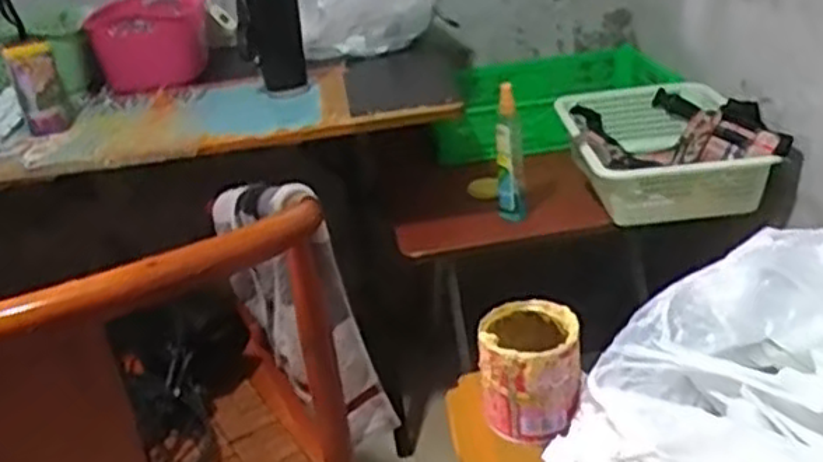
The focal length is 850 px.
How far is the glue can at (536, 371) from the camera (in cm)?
56.6
